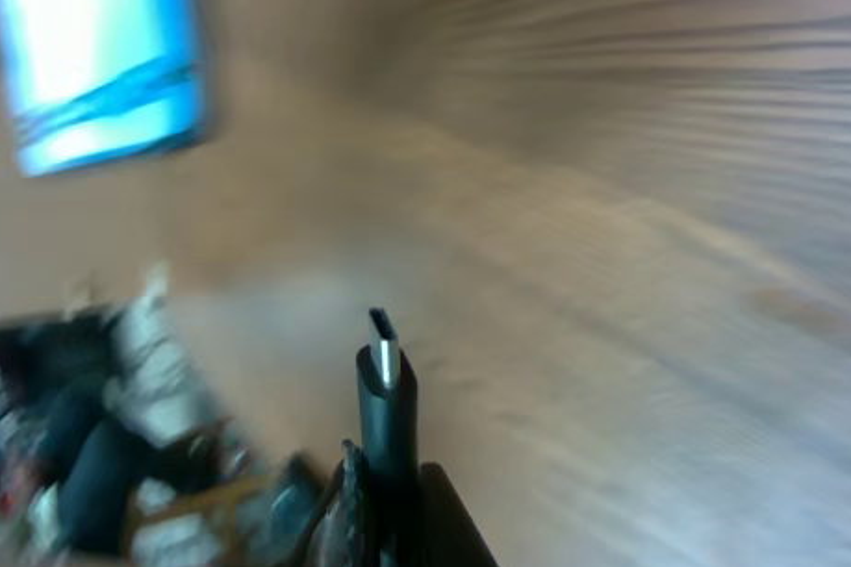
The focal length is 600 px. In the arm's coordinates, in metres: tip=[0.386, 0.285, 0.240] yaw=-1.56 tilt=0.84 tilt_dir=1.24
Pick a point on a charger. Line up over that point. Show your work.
Charger: pixel (390, 412)
Where the gripper would land: (818, 285)
Gap right in the picture ≈ 0.005 m (as if seen from straight overhead; perspective puts the point's pixel left of the landing spot)
Gap up in the picture ≈ 0.017 m (as if seen from straight overhead; perspective puts the point's pixel below the landing spot)
Picture right, in the arm's axes = (cos(yaw), sin(yaw)) = (cos(-1.56), sin(-1.56)) = (0.011, -1.000)
Picture up, in the arm's axes = (-sin(yaw), cos(yaw)) = (1.000, 0.011)
Move = gap right * picture right + gap up * picture up = 0.005 * (0.011, -1.000) + 0.017 * (1.000, 0.011) = (0.017, -0.005) m
Goal = tip + move = (0.386, 0.285) + (0.017, -0.005) = (0.403, 0.280) m
Length of the move = sqrt(0.017^2 + (-0.005)^2) = 0.018 m
Lined up before the move (within 0.02 m)? 0.018 < 0.02, so yes
